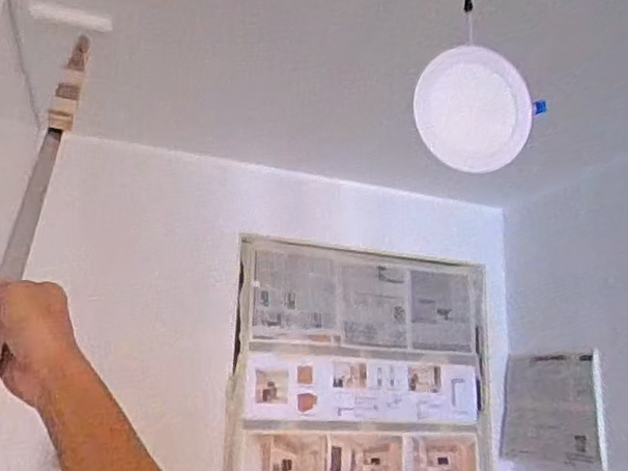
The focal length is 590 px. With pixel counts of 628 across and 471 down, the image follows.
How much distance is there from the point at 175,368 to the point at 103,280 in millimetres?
377

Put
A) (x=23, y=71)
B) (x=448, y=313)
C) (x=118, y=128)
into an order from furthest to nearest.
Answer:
(x=448, y=313), (x=118, y=128), (x=23, y=71)

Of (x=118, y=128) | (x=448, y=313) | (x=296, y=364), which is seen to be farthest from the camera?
(x=448, y=313)

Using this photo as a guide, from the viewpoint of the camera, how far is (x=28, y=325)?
1.388 ft

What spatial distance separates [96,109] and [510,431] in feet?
6.20

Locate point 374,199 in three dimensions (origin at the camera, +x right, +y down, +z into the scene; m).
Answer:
(0.214, -0.126, 2.076)

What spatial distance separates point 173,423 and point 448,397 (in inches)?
40.42

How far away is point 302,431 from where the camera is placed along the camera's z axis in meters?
2.01

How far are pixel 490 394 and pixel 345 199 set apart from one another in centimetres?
98.4

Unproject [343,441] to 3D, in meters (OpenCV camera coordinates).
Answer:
(0.104, 0.722, 2.063)

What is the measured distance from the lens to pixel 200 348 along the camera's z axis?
195.7 cm

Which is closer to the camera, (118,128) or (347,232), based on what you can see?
(118,128)

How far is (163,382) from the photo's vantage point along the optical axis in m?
1.96

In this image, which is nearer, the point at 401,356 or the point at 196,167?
the point at 196,167

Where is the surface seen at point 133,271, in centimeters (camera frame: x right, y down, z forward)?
(-59.7, 11.8, 194.4)

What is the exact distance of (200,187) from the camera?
6.289 feet

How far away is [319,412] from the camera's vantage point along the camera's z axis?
2049 millimetres

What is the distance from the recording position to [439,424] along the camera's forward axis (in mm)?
2231

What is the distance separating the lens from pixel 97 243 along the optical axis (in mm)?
1913

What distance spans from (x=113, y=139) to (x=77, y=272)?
0.46 m

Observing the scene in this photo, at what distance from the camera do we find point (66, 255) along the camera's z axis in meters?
1.90

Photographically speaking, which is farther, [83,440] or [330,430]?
[330,430]

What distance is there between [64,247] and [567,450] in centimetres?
182.6
